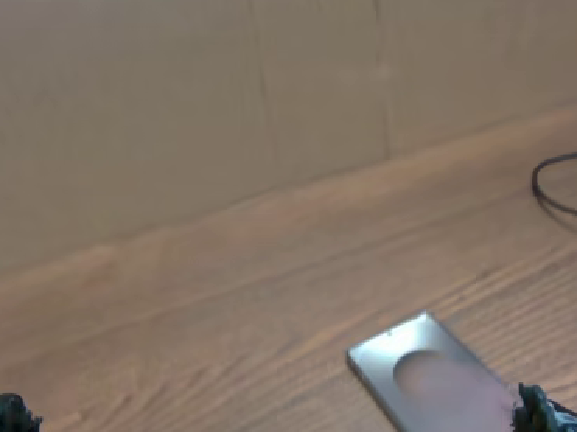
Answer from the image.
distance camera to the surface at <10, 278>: 569 millimeters.
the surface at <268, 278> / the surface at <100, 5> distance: 314 millimeters.
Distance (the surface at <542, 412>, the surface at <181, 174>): 545 millimeters.
